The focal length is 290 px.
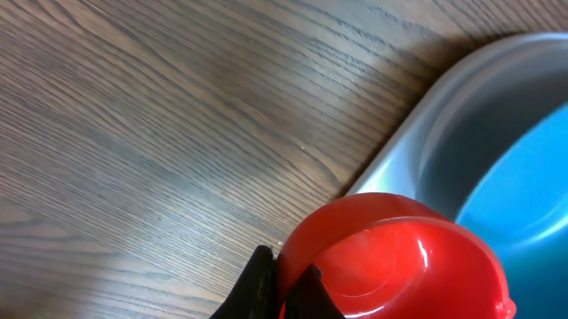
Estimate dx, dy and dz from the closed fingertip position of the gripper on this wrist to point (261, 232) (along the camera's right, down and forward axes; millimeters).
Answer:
(-19, 26, 144)

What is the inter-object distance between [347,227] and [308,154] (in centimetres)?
14.5

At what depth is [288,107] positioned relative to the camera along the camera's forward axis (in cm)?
20.0

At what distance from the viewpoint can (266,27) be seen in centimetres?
18.0

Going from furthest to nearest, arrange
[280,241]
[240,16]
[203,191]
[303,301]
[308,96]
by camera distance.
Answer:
1. [280,241]
2. [203,191]
3. [308,96]
4. [240,16]
5. [303,301]

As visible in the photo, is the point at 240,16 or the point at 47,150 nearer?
the point at 240,16

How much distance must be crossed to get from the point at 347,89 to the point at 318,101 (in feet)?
0.07

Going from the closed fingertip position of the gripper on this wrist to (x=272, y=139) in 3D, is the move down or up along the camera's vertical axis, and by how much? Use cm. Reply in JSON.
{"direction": "up", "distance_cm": 4.8}

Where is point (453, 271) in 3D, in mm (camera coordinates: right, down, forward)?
(55, 36, 93)

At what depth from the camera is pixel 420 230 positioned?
0.10m

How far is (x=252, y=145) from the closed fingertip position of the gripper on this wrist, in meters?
0.12

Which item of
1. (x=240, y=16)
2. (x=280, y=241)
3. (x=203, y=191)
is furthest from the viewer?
(x=280, y=241)

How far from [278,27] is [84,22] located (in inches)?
4.60

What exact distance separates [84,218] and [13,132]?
0.08 meters

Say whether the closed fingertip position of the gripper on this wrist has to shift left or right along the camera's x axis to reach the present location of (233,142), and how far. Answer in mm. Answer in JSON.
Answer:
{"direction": "left", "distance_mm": 36}

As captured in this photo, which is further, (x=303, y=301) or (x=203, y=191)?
(x=203, y=191)

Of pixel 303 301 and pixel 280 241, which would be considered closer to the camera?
pixel 303 301

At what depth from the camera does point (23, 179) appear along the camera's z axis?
0.21 metres

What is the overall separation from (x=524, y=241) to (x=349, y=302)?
0.609ft

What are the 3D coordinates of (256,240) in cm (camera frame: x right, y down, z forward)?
(-2.3, 6.8, 24.2)

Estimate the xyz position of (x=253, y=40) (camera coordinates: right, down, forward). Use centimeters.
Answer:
(-2.0, -7.6, 18.2)

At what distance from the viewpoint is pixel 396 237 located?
3.83 inches

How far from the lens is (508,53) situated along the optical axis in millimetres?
168

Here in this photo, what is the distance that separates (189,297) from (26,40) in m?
0.23

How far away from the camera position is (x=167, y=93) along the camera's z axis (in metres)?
0.19

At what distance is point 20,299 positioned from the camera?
25.2cm

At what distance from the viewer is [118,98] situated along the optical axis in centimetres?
19.1
